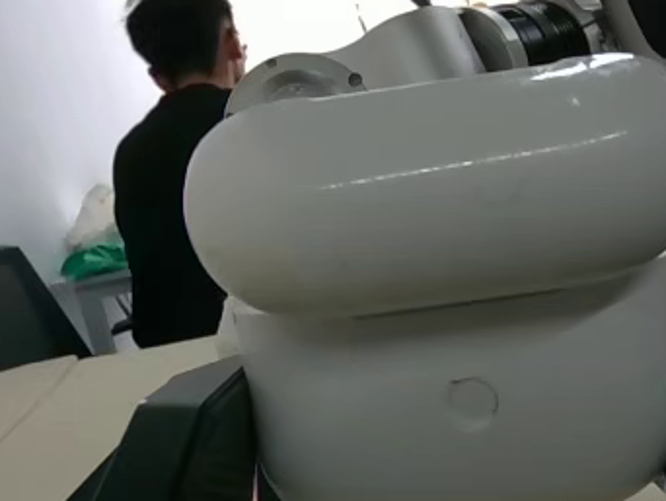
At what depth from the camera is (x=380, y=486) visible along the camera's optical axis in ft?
0.27

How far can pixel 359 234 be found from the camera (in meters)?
0.07

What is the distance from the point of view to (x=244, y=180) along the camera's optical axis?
3.12 inches

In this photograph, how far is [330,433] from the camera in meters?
0.08

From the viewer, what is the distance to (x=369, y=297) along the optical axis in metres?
0.08

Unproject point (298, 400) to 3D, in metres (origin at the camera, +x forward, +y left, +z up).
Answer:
(0.085, 0.004, -0.017)

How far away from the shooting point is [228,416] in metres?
0.08

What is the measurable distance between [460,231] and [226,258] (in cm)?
2.4

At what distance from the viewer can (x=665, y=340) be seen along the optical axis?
0.08 metres

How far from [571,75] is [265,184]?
1.31 inches

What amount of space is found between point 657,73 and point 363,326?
41mm

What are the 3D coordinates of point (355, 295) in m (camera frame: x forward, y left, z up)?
(0.077, -0.002, -0.005)

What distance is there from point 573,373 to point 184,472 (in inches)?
1.61

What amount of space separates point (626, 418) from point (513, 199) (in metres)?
0.03

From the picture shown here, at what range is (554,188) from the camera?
7.3 cm

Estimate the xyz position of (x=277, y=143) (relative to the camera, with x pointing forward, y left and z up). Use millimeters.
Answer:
(80, 5, 11)

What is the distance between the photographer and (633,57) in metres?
0.08

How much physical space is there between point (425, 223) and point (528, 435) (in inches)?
1.04
